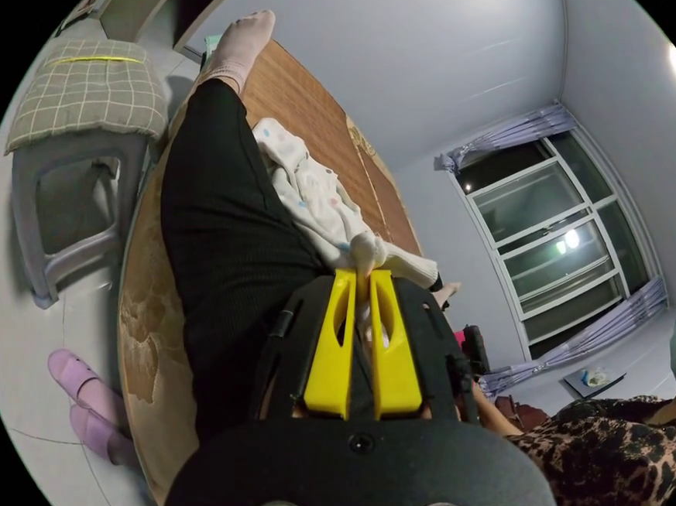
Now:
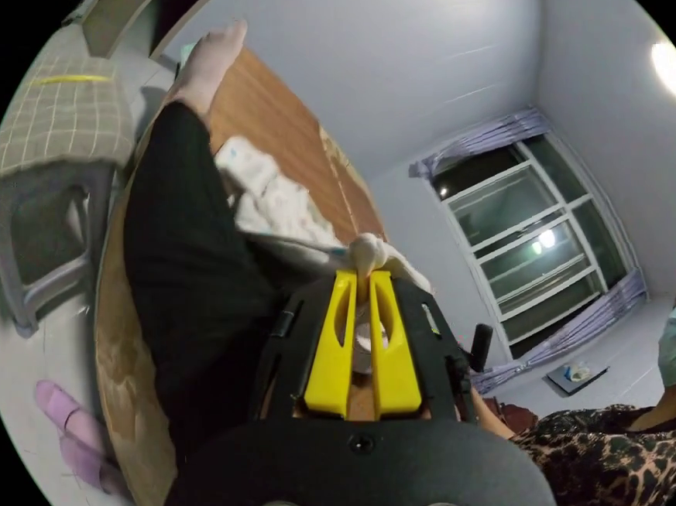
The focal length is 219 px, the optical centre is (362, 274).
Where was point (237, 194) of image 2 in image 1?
[272, 167]
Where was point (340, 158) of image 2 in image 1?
[366, 147]
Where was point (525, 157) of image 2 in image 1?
[551, 153]
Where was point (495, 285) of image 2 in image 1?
[518, 282]
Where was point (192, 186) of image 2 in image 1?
[233, 150]
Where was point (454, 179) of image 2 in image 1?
[480, 173]
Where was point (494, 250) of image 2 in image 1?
[518, 247]
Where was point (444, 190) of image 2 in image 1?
[469, 184]
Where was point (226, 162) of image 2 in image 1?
[261, 139]
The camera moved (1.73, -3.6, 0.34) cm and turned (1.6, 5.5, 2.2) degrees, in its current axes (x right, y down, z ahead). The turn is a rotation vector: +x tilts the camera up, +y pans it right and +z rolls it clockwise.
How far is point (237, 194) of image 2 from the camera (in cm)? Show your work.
Same point in image 1: (272, 167)
Lens distortion: too large to triangulate
Depth by eye ≈ 37.0 cm
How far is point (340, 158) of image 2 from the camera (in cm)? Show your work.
Same point in image 1: (366, 147)
Lens distortion: too large to triangulate
Depth by eye ≈ 154.6 cm
